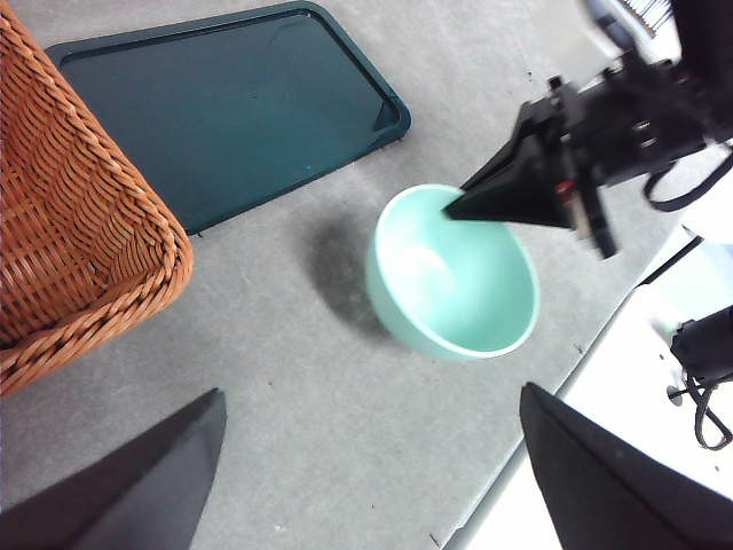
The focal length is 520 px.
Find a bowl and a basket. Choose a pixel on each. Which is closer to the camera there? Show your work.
Bowl: at (452, 275), depth: about 39.4 cm
Basket: at (69, 229), depth: about 30.1 cm
Depths: 30.1 < 39.4
Closer to the camera: basket
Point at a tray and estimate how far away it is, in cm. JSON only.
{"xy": [228, 103], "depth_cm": 40.5}
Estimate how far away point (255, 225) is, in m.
0.371
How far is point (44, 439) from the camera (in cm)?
26.2
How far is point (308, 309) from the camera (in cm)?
36.0
